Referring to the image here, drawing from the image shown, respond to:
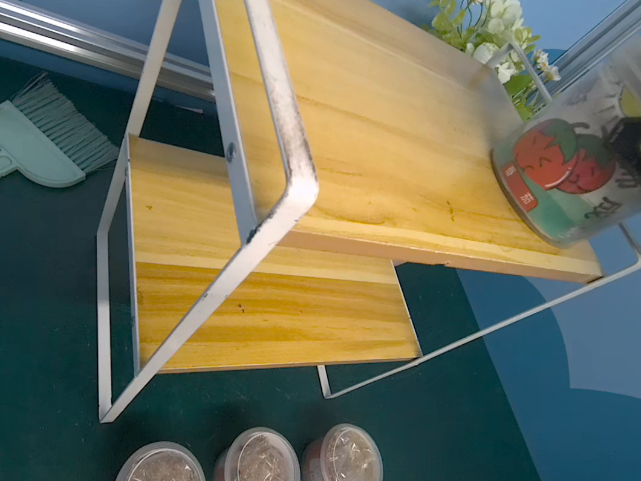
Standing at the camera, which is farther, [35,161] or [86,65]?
[86,65]

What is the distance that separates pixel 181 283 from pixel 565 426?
728 millimetres

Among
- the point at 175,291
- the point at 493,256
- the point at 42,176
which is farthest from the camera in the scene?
the point at 42,176

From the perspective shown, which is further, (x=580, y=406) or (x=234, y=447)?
(x=580, y=406)

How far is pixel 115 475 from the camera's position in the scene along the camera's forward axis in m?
0.342

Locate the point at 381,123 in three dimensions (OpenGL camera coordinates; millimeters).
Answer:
(31, 57, -225)

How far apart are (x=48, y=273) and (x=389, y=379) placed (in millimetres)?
467

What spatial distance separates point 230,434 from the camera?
0.426 metres

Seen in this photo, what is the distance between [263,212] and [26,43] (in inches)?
18.09

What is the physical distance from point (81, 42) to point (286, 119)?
44.9 centimetres

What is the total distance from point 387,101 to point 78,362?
0.353 metres

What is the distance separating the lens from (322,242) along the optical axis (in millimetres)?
166

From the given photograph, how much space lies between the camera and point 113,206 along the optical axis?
0.405 metres

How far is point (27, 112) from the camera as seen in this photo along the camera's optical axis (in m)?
0.442

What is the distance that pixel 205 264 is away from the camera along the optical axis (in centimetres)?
32.2

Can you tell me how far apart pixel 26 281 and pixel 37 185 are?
0.360 ft

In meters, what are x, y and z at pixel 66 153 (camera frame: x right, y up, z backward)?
(-0.303, 0.096, -0.449)

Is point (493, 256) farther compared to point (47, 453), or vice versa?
point (47, 453)

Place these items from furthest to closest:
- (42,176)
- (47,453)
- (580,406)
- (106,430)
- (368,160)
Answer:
(580,406) > (42,176) > (106,430) > (47,453) > (368,160)

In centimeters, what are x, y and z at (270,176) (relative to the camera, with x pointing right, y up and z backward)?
(-1.9, 2.1, -14.9)

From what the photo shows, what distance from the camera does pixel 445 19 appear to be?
519mm

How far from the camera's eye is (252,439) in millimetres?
382

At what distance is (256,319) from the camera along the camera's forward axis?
32.8cm
